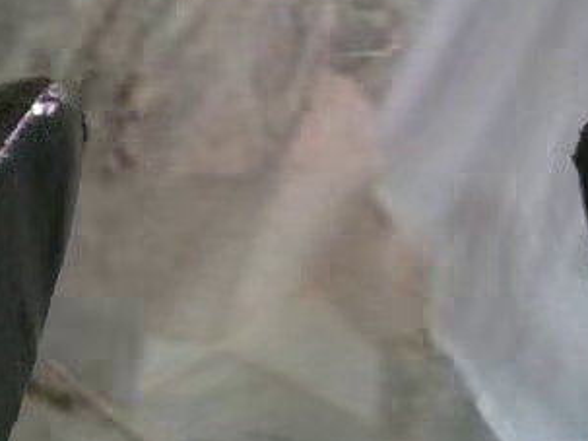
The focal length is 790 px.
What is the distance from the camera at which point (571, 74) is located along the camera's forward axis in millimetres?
505

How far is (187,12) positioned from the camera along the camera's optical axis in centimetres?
103.9

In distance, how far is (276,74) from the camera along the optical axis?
98.9 centimetres

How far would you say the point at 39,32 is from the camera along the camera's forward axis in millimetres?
1006

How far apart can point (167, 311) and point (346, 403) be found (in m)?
0.203

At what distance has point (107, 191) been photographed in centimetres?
88.9

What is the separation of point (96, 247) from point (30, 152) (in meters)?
0.797

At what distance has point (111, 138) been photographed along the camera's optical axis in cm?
92.3

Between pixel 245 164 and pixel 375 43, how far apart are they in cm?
25.9

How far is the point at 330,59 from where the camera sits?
100.8cm

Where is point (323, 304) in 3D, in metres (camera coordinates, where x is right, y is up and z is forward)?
(0.030, -0.086, 0.842)

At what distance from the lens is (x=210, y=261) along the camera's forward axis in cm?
85.6

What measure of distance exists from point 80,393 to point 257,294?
0.202 metres

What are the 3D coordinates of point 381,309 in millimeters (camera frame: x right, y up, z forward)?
(91, -92, 842)

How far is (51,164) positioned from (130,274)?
773mm

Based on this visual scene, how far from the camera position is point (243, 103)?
963 mm

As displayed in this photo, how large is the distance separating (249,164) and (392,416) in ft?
1.058

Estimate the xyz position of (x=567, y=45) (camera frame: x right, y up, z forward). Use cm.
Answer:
(17.8, 11.4, 50.5)
